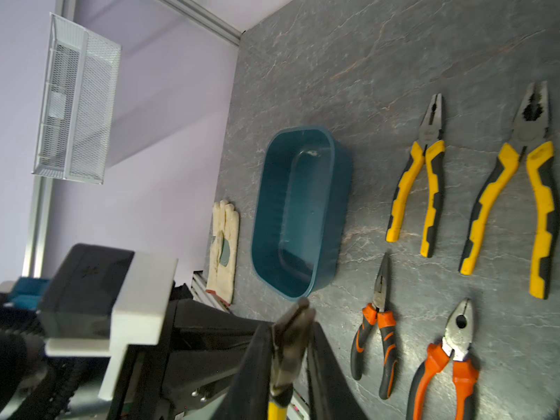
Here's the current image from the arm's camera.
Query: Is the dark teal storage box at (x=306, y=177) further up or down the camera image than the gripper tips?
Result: Up
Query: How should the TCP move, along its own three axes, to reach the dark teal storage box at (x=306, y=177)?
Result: Right by 3.4 cm, down by 6.3 cm, forward by 34.2 cm
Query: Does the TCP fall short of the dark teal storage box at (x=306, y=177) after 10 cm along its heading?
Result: Yes
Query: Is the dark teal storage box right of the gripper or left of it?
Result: Right
